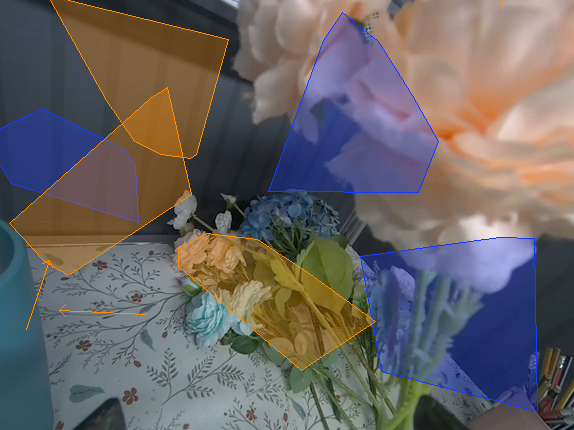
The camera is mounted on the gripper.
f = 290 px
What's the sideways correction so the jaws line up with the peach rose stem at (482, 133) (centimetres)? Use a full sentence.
The horizontal offset in the image from the tool tip to the peach rose stem at (482, 133) is 4.3 cm right.
